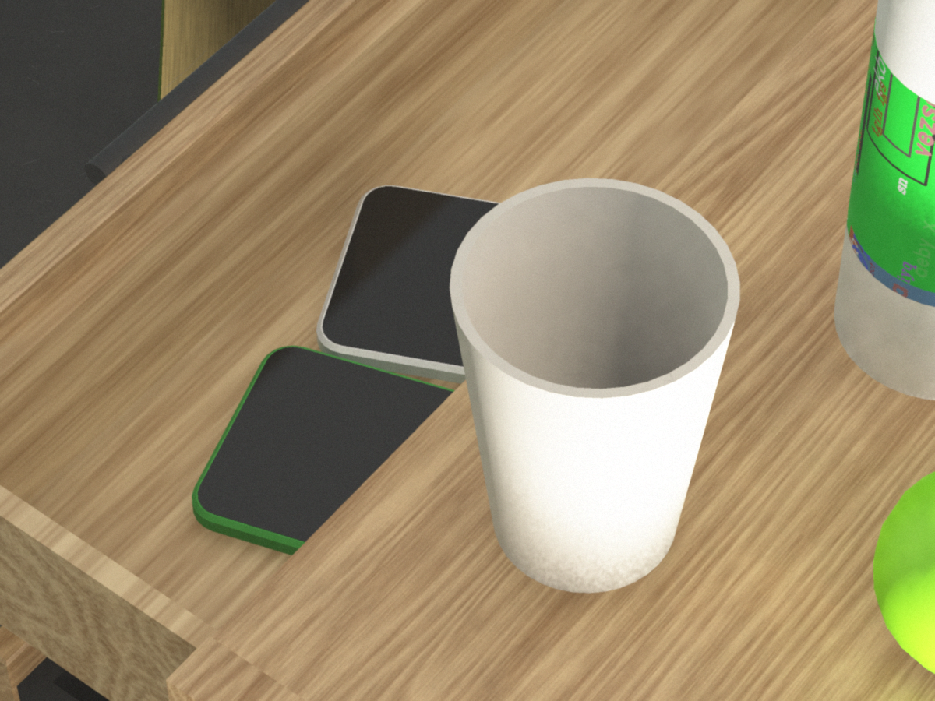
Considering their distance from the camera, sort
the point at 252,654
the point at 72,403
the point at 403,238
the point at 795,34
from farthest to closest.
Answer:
1. the point at 795,34
2. the point at 403,238
3. the point at 72,403
4. the point at 252,654

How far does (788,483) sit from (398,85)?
0.833 feet

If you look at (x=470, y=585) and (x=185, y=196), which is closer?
(x=470, y=585)

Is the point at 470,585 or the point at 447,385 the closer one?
the point at 470,585

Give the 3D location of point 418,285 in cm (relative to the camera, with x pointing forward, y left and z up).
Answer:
(97.0, 1.6, 2.2)

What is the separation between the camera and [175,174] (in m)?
0.917

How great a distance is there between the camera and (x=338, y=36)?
3.149 feet

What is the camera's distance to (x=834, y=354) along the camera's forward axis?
834 mm

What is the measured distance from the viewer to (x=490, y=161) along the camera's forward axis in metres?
1.017

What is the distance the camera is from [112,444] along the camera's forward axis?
3.081 feet

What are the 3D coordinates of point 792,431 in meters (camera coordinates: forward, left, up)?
(0.817, -0.091, -0.023)

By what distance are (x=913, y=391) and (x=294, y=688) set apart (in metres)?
0.198

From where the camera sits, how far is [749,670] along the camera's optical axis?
766mm

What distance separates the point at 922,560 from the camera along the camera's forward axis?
0.732 meters

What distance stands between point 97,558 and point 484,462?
135 mm

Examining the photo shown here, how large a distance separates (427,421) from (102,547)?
0.146m

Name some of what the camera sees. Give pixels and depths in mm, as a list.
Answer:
- cup (590, 325): 777 mm

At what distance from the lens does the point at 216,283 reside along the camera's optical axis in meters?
0.957
